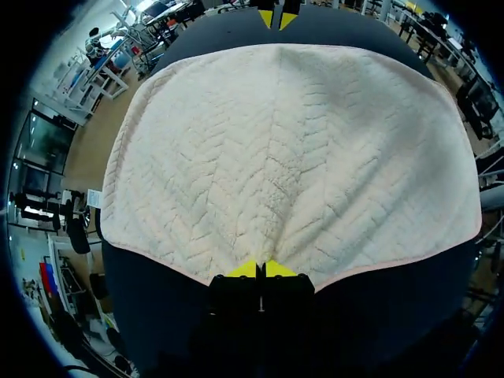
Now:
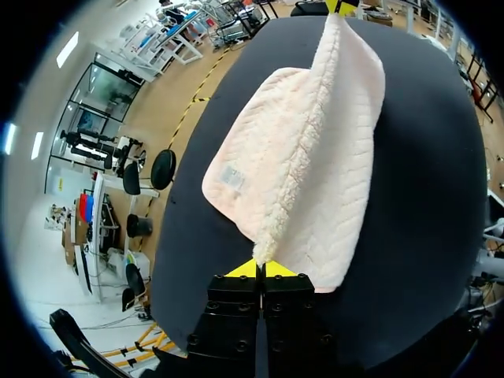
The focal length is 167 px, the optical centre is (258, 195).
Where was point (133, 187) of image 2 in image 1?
[81, 245]
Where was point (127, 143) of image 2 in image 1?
[69, 197]
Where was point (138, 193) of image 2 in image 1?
[88, 250]
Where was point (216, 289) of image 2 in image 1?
on the gripper
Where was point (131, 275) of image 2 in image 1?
[115, 340]
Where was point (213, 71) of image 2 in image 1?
hidden
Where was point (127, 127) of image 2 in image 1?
[68, 180]
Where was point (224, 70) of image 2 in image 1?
hidden
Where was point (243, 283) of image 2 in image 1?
on the gripper
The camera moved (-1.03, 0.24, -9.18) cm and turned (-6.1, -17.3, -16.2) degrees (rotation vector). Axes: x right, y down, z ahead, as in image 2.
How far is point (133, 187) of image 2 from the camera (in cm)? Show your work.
Match in image 1: (81, 245)
Lens distortion: too large to triangulate
Estimated depth ≈ 89.8 cm
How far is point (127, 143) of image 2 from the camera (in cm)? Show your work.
Match in image 1: (69, 197)
Lens distortion: too large to triangulate
Estimated depth ≈ 182.4 cm
